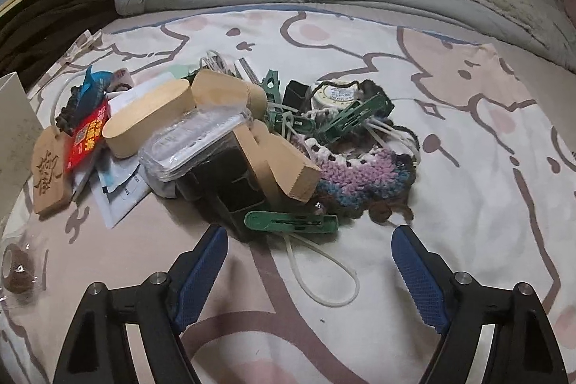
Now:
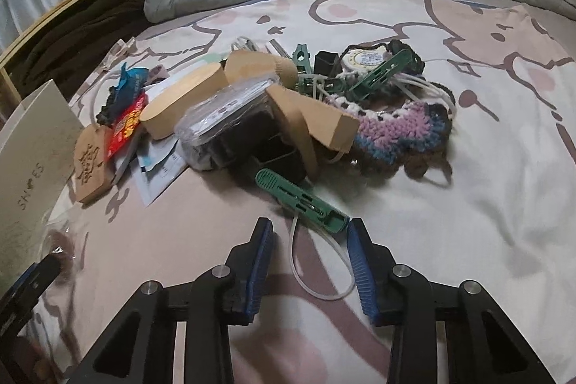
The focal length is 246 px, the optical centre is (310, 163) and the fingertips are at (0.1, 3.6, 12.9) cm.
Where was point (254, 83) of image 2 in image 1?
[223, 116]
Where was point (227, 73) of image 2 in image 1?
[194, 92]
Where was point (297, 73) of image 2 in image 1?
[266, 102]
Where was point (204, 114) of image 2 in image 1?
[172, 146]
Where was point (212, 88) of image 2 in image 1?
[178, 109]
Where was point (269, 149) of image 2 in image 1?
[235, 192]
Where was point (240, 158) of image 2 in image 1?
[207, 196]
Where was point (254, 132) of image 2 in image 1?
[221, 167]
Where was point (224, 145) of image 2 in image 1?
[192, 182]
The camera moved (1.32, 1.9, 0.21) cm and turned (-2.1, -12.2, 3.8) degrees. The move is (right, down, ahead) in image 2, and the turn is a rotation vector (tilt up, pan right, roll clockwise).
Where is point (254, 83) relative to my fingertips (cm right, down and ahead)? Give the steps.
In image 1: (223, 116)
Lens distortion: small
Corrected for the turn = (223, 116) rotated by (2.1, 12.2, -3.8) degrees = (275, 113)
Parallax in y = 113 − 83 = 30 px
Pixels from centre = 113 − 163 = -50 px
Depth = (focal length × move down − pixels from centre × move ahead) / parallax = (246 × 1.9 − (-50) × 0.21) / 30 = (467.4 − (-10.5)) / 30 = 477.9 / 30 = 15.9 cm
Right of the camera ≈ -3.9 cm
Down from the camera ≈ -5.5 cm
From the fingertips = (right, down, depth) − fingertips = (-3.9, -5.5, 15.9) − (0.1, 3.6, 12.9) = (-4.0, -9.1, 3.0) cm
Would the fingertips close on that exact spot? no
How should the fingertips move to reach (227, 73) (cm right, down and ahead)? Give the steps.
In image 1: (194, 92)
Lens distortion: too large to triangulate
Estimated depth ≈ 20.3 cm
Right of the camera ≈ -7.5 cm
Down from the camera ≈ -8.1 cm
From the fingertips = (right, down, depth) − fingertips = (-7.5, -8.1, 20.3) − (0.1, 3.6, 12.9) = (-7.6, -11.7, 7.4) cm
Would the fingertips close on that exact spot? no
